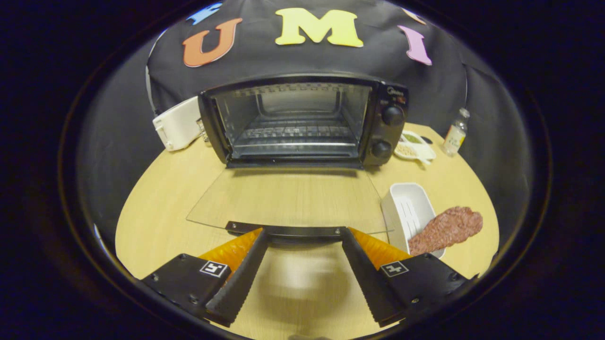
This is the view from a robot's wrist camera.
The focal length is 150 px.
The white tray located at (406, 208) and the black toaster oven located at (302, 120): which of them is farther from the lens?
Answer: The black toaster oven is further away.
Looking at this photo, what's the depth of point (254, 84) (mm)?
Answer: The camera is 180mm from point (254, 84).
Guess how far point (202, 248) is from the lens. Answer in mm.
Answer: That's 162mm.
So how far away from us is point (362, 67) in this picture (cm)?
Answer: Maybe 44.7cm.
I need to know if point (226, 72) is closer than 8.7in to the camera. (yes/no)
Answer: No
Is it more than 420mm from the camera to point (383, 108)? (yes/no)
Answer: No
